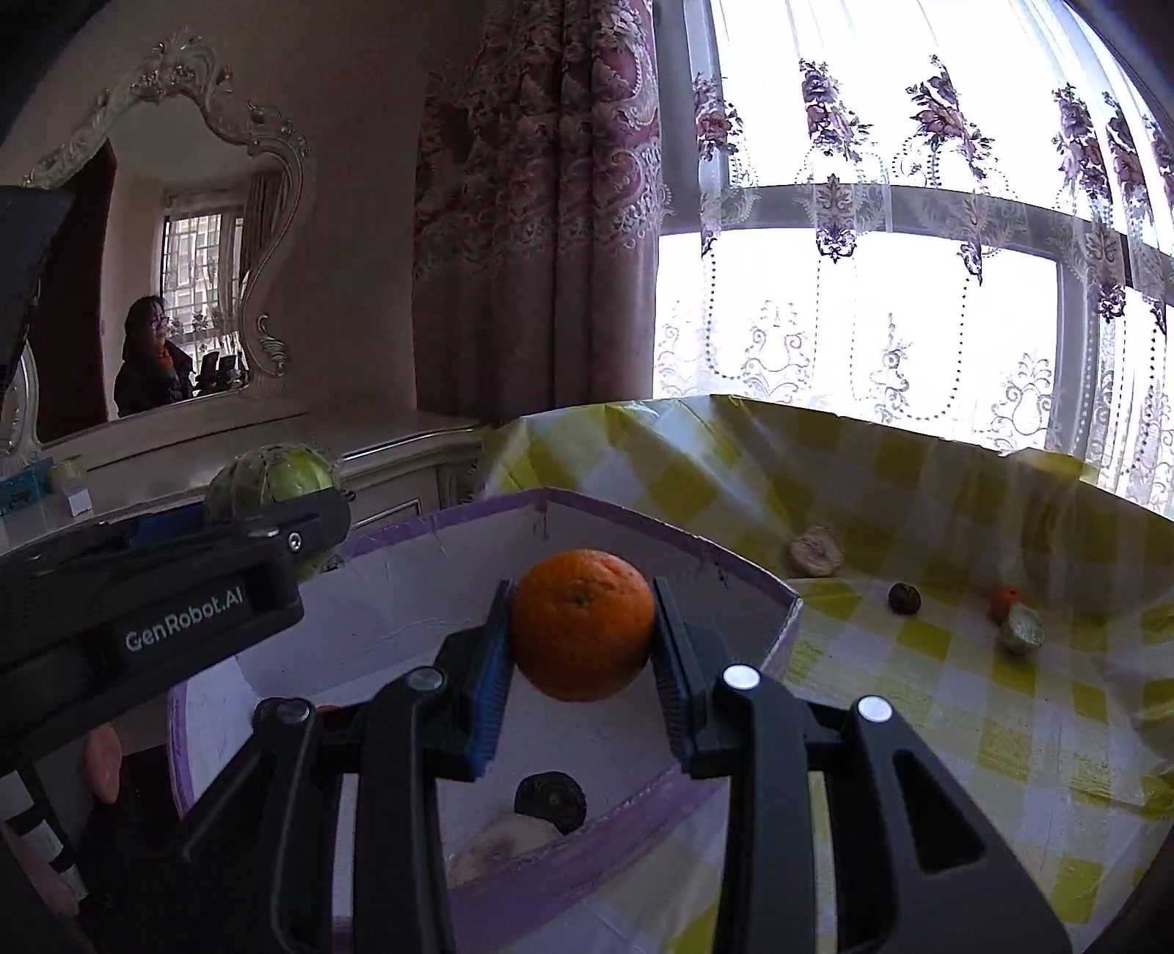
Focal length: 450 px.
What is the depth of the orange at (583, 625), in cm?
10.3
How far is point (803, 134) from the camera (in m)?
0.46
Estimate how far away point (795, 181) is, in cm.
51.0
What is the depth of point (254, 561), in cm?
6.9
